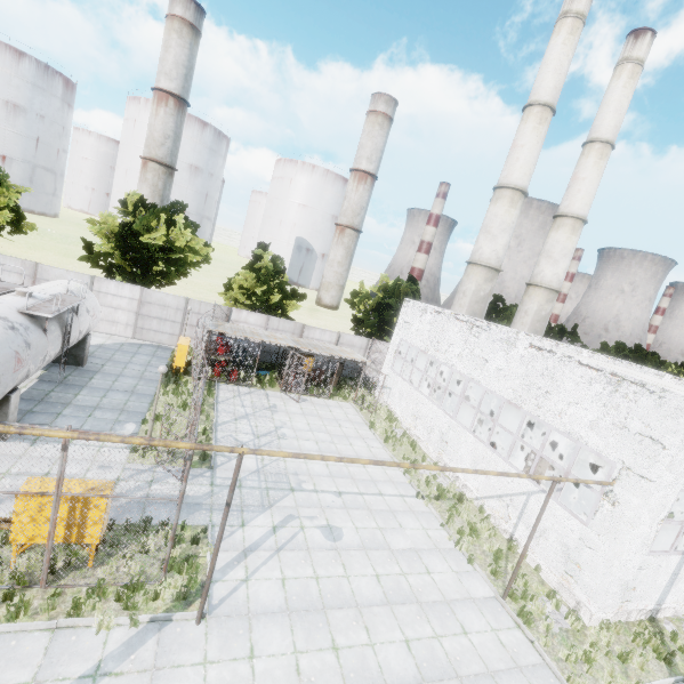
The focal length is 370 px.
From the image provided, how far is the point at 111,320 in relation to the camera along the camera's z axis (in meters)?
25.0

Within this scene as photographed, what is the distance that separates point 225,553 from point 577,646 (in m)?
10.8

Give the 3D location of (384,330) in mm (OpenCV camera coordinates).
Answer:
(3744, -1004, 32216)

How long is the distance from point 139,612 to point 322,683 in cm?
441

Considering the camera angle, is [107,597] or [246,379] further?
[246,379]

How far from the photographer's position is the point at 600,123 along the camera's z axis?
29.9 metres

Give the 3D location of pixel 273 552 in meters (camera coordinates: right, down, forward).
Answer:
(-2.08, 6.38, 11.15)

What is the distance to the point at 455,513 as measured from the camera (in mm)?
15525

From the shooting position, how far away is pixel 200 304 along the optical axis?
86.1ft

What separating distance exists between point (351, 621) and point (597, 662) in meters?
7.49

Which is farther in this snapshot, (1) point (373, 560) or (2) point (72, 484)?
(1) point (373, 560)

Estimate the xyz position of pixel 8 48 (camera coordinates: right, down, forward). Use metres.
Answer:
(-72.56, -63.89, 79.88)

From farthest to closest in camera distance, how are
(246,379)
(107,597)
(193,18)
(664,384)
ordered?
(193,18)
(664,384)
(246,379)
(107,597)

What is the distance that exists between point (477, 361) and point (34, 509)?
17.7 metres

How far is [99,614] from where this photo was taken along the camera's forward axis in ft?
25.7

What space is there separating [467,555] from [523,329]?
2440 centimetres

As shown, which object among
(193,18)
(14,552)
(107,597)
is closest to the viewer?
(14,552)

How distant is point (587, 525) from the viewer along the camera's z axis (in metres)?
12.4

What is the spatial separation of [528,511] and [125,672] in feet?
45.2

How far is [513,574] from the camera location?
11.7 m

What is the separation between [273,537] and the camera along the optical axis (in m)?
11.7

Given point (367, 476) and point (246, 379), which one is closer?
point (367, 476)

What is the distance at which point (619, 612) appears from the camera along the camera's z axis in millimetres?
12191
